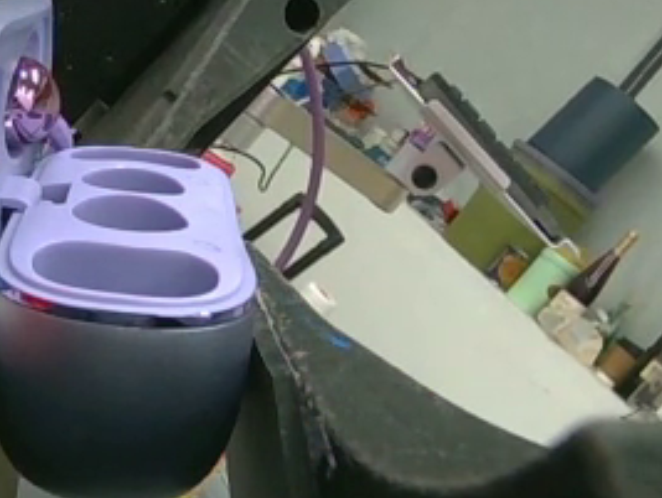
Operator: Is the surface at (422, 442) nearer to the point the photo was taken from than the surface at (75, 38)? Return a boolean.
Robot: true
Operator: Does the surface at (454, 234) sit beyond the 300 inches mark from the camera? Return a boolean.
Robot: false
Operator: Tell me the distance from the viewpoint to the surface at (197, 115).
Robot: 6.9 inches
